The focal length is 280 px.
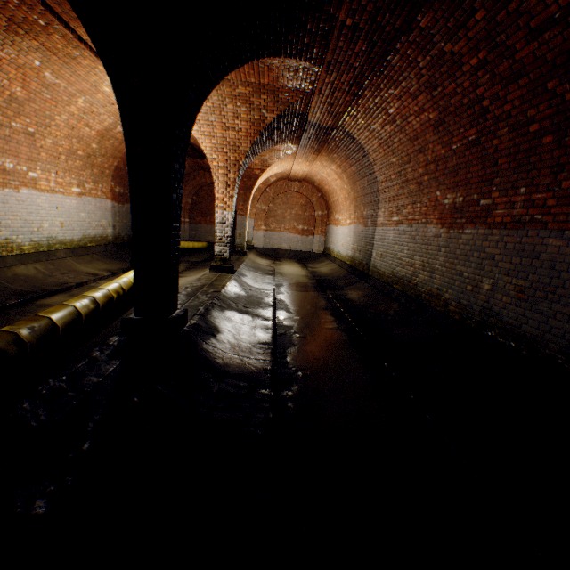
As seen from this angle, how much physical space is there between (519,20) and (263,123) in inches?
199

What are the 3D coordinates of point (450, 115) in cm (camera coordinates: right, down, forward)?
(276, -283, 475)

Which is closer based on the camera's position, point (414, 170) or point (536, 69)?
point (536, 69)

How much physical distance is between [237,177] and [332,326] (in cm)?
486

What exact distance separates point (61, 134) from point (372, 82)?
795cm

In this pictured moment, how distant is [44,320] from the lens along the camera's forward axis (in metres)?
3.24

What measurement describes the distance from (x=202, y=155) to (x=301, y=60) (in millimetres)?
9550

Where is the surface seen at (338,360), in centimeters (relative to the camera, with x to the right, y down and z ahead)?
(87, 121, 459)

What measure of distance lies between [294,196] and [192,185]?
6229 mm

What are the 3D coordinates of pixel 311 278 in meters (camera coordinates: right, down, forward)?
(1.11, -0.28, 12.01)

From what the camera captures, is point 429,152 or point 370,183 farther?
point 370,183

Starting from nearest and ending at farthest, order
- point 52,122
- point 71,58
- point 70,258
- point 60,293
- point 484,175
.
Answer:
point 484,175 → point 71,58 → point 60,293 → point 52,122 → point 70,258

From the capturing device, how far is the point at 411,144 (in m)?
6.21

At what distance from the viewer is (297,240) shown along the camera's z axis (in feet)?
60.8

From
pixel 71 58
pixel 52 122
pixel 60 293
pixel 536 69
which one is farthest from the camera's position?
pixel 52 122

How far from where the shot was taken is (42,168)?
750cm

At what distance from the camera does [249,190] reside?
500 inches

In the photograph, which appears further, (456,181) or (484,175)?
(456,181)

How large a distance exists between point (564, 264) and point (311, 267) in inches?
444

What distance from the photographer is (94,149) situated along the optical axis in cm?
905

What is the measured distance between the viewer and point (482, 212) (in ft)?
15.0

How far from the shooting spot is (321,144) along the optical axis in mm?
9305

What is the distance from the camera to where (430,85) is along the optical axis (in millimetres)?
4648
